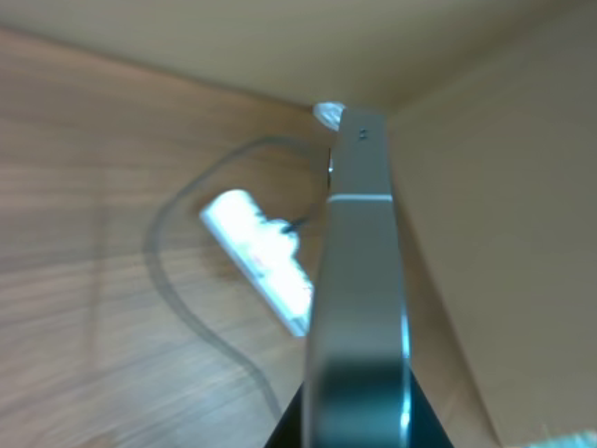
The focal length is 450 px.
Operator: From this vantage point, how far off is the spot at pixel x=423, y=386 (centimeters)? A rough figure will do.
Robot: 78
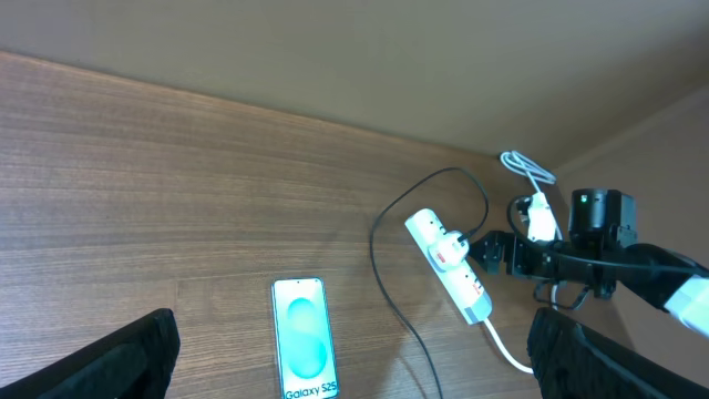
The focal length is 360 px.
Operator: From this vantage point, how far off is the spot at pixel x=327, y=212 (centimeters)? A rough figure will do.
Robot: 56
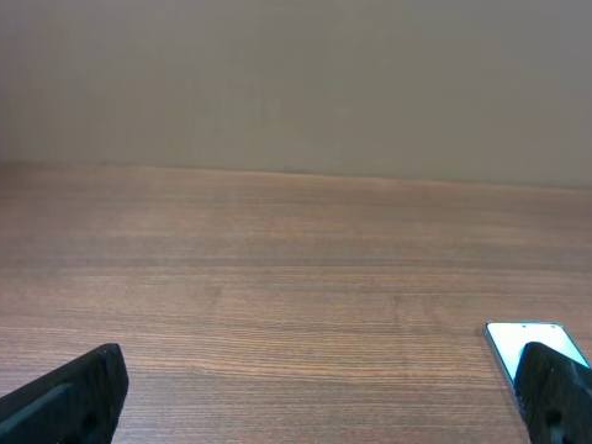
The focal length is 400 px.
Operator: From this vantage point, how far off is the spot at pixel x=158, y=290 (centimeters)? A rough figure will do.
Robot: 39
